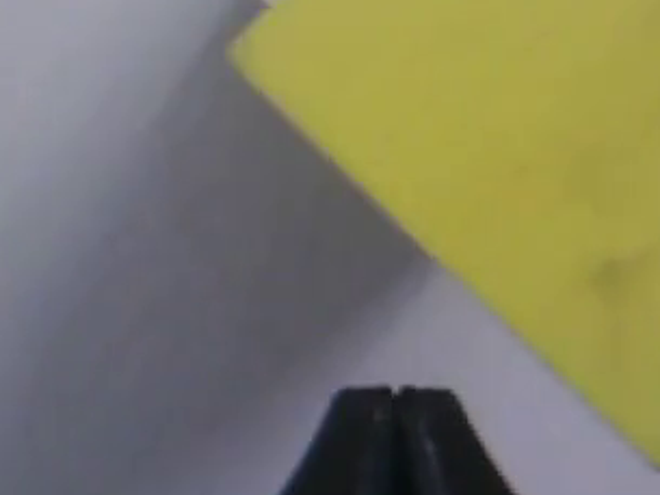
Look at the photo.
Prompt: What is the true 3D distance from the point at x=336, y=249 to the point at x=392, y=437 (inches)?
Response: Estimated: 5.4 inches.

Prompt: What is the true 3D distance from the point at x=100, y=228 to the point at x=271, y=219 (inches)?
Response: Estimated: 1.5 inches.

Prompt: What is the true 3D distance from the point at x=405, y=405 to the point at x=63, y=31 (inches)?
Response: Estimated: 5.7 inches.

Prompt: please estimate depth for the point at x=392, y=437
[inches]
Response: 4.1 inches.

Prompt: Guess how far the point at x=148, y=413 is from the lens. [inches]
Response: 9.8 inches from the camera.

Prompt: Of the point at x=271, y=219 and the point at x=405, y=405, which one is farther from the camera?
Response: The point at x=271, y=219.

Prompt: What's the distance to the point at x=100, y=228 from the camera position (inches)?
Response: Around 9.4 inches.

